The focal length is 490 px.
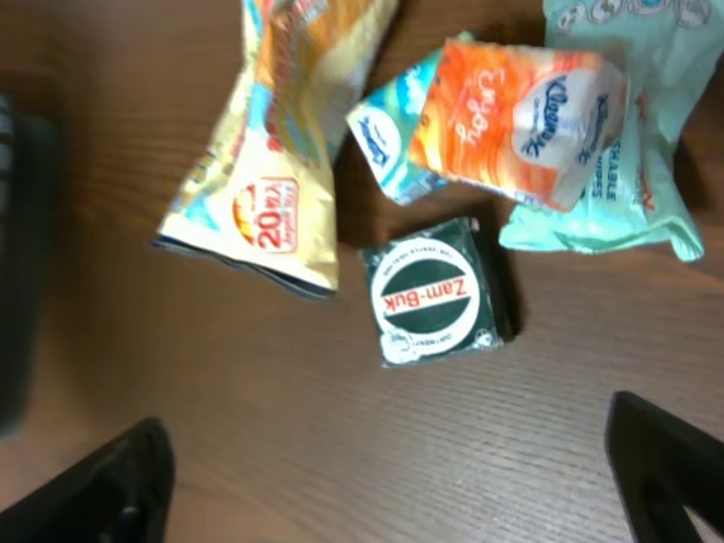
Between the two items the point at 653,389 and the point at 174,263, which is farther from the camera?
the point at 174,263

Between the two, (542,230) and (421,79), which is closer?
(542,230)

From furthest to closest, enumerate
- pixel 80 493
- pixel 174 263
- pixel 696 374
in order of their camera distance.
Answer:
pixel 174 263 > pixel 696 374 > pixel 80 493

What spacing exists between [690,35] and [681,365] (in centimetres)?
12.8

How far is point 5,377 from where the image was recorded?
462mm

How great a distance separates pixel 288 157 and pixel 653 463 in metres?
0.195

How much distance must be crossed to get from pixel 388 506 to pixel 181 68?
0.337 metres

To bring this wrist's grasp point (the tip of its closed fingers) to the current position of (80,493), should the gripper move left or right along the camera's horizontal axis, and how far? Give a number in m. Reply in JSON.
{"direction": "left", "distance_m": 0.042}

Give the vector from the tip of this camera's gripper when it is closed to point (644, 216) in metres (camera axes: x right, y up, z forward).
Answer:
(0.101, 0.055, 0.080)

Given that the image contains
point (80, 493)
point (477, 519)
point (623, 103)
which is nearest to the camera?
point (80, 493)

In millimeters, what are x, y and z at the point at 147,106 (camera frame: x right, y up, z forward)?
(-171, 132, 393)

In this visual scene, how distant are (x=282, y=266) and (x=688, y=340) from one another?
0.608ft

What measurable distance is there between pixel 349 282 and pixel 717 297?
0.178 m

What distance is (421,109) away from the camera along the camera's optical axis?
22.7 cm

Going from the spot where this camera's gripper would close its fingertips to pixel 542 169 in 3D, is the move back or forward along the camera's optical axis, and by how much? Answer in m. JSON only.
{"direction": "forward", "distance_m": 0.074}

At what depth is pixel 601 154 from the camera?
176 mm

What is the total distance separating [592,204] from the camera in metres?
0.185

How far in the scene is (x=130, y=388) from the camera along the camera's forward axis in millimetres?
400

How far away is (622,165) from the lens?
17.3 centimetres

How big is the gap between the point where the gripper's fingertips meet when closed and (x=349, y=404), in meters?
0.197

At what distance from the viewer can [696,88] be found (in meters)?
0.185

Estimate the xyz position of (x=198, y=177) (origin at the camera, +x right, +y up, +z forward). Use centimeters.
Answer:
(-9.4, 5.4, 28.4)

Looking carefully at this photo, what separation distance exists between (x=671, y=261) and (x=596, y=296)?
0.108 feet

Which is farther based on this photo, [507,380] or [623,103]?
[507,380]

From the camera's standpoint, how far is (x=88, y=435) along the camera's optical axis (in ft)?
1.416

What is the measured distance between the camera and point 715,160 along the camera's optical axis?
0.192 meters

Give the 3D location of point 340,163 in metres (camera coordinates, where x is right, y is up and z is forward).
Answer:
(-0.013, 0.064, 0.292)
